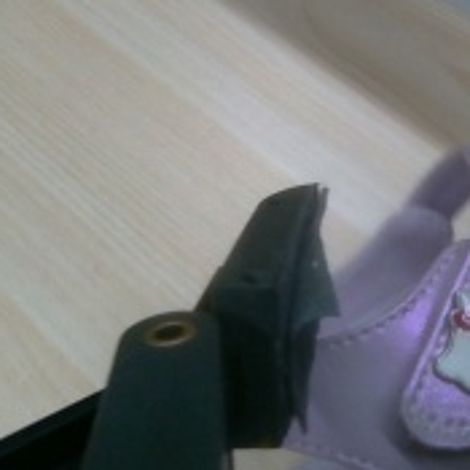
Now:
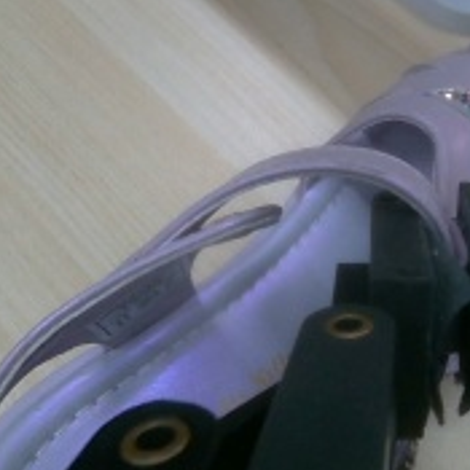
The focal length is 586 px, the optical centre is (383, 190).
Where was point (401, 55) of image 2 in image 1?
out of view
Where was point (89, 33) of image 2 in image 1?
[234, 141]
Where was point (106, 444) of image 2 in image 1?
on the gripper
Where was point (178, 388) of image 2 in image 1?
out of view
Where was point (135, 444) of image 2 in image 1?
on the gripper
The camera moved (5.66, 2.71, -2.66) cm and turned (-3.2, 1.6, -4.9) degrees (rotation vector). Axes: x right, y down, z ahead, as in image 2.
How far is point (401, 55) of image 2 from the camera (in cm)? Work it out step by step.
Match in image 1: out of view, so can't triangulate
Estimated depth ≈ 21.9 cm
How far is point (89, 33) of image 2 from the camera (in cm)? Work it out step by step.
Match in image 1: (234, 141)
Lens distortion: small
Corrected for the turn = (234, 141) rotated by (3.2, -1.6, 4.9) degrees = (222, 94)
Disparity in x = 222 - 89 = 133 px
Pixels from centre = 222 - 383 = -161 px
Depth = (focal length × move right - pixels from centre × move ahead) / disparity = (586 × 5.66 - (-161) × (-2.66)) / 133 = (3316.76 - 428.26) / 133 = 2888.5 / 133 = 21.7 cm
